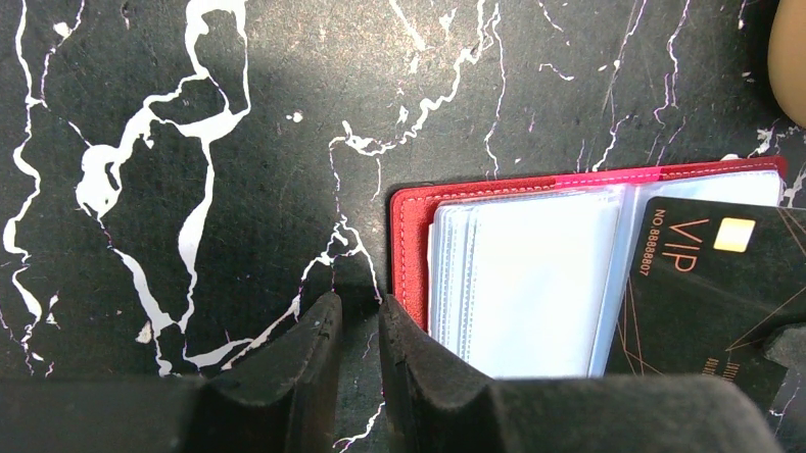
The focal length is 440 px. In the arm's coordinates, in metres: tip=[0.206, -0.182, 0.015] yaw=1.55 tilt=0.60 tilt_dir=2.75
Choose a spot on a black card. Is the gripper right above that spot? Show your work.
Black card: pixel (717, 274)
Going straight down, the gripper lands at: (356, 298)
Error right in the image ≈ 0.113 m
Error up in the image ≈ 0.011 m
Image right, in the arm's axes = (cos(yaw), sin(yaw)) = (cos(1.55), sin(1.55)) = (0.021, 1.000)
Image up, in the arm's axes = (-sin(yaw), cos(yaw)) = (-1.000, 0.021)
Move = error right × image right + error up × image up = 0.113 × (0.021, 1.000) + 0.011 × (-1.000, 0.021) = (-0.009, 0.113) m
Goal = tip + move = (0.206, -0.182) + (-0.009, 0.113) = (0.197, -0.069) m
Length of the move = √((-0.009)² + 0.113²) = 0.113 m
Lined up (within 0.02 m)? 0.113 ≥ 0.02, so no
